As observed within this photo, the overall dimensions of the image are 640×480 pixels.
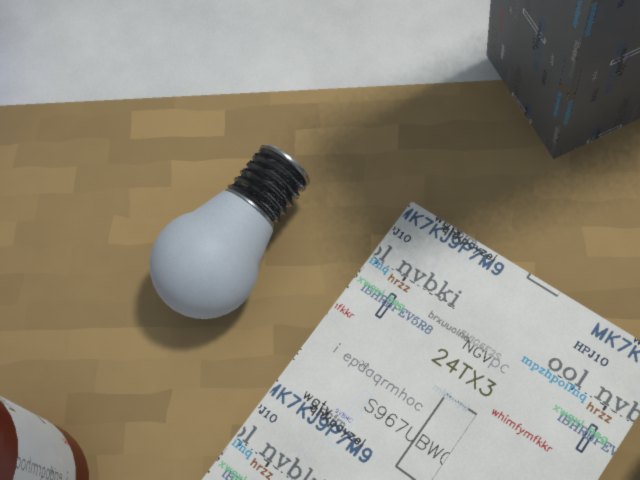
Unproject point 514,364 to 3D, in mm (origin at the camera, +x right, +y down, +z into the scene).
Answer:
(73, 47, 351)

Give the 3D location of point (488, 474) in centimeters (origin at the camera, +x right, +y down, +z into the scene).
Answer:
(6.1, 8.5, 33.7)

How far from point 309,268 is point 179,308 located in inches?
2.32

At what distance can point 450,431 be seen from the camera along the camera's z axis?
345 millimetres

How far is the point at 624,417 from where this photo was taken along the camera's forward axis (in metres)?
0.34

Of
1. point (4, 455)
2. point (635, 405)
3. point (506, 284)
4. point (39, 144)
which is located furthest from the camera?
point (39, 144)

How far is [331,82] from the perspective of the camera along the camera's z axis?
1.385 feet

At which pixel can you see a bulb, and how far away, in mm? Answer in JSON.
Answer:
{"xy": [225, 238], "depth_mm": 354}

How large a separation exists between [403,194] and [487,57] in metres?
0.08

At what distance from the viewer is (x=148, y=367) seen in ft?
1.24

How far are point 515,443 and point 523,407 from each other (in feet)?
0.04

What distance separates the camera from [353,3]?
0.44 meters

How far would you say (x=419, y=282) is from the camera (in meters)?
0.37

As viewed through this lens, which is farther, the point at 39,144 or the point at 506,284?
the point at 39,144

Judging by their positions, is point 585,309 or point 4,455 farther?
point 585,309

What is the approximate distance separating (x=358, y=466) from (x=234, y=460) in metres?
0.05

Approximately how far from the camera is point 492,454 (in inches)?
13.37

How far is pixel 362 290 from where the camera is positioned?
0.37 m
